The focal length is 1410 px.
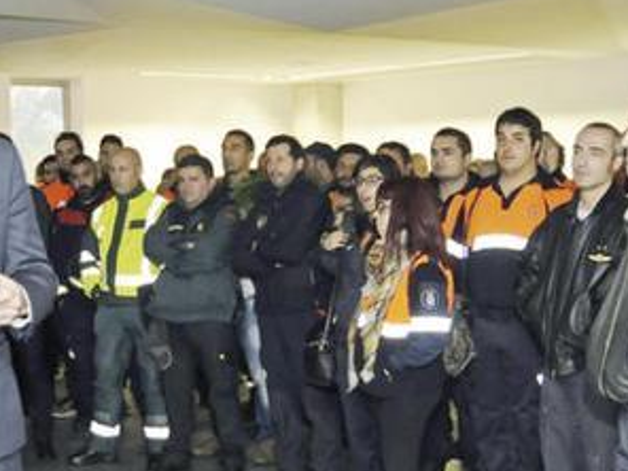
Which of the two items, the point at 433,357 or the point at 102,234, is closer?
the point at 433,357

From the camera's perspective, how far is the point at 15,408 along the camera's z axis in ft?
11.4

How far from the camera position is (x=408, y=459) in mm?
5464

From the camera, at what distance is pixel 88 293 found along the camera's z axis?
8.39m

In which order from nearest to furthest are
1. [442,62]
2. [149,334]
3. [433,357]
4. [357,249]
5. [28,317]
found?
[28,317] < [433,357] < [357,249] < [149,334] < [442,62]

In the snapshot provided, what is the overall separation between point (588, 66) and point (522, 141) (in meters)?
11.3

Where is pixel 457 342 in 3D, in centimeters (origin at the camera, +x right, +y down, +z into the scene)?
(55, 41, 546)

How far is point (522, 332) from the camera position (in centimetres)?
648

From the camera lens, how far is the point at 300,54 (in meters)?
15.1

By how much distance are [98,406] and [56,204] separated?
97.4 inches

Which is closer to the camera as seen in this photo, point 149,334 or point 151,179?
point 149,334

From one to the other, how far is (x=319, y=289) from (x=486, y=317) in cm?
135

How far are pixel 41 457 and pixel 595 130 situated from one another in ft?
14.1

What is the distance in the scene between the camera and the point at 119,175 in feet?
26.7

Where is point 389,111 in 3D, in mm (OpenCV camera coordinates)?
(1015, -1685, 19611)

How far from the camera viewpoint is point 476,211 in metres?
6.51

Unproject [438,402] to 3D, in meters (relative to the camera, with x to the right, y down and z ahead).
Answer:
(0.48, 0.65, 5.52)

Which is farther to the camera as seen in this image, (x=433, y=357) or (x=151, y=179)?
(x=151, y=179)

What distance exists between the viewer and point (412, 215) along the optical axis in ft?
18.0

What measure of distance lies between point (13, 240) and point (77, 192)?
607cm

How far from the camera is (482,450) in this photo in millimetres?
6629

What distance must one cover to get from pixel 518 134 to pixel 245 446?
103 inches

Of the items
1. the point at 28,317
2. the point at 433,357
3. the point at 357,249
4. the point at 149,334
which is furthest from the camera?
the point at 149,334
